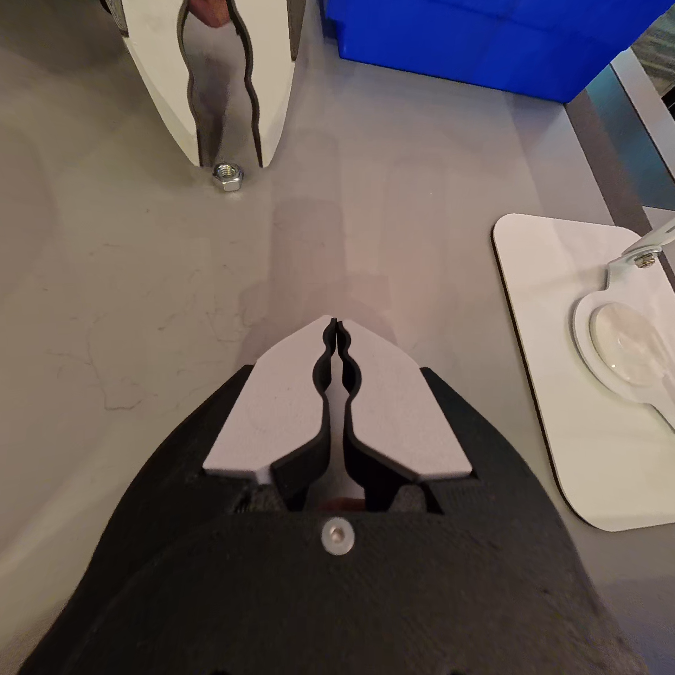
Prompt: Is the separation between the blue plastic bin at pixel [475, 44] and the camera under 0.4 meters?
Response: Yes

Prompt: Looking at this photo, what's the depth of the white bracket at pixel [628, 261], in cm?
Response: 22.6

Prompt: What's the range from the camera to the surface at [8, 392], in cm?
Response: 12.9

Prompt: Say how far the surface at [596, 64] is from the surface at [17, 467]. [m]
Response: 0.532

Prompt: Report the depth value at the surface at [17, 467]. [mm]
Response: 122

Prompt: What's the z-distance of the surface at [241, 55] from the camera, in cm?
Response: 23.5

